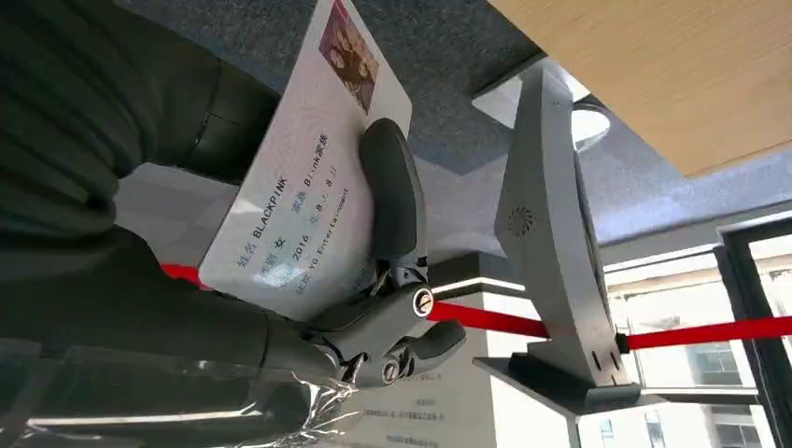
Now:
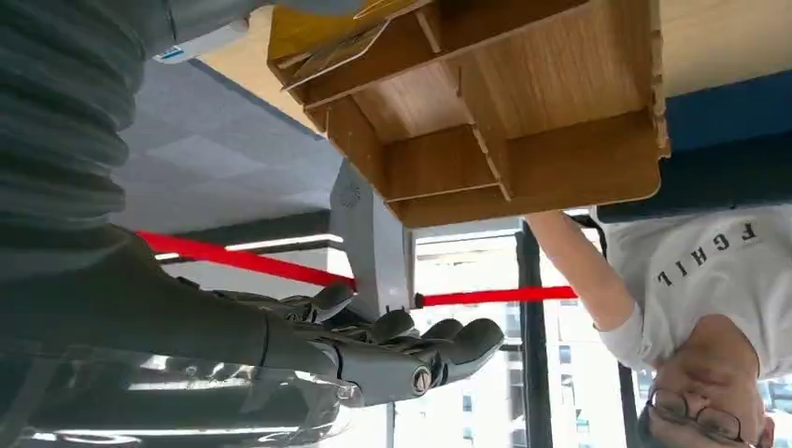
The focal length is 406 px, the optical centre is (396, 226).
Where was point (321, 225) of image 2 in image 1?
[473, 268]
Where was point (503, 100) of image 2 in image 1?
out of view
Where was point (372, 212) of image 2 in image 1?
[551, 236]
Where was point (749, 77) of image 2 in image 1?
out of view
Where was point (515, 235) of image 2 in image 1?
[714, 251]
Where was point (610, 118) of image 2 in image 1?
out of view
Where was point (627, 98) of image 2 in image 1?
out of view
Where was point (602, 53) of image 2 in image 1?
out of view
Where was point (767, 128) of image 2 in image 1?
out of view
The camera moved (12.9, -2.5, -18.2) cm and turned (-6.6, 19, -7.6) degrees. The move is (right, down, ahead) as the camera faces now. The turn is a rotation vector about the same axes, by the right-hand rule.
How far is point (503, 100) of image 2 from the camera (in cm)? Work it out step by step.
In image 1: out of view, so can't triangulate
Depth ≈ 28.2 cm
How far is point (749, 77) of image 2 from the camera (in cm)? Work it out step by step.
In image 1: out of view, so can't triangulate
Depth ≈ 36.4 cm
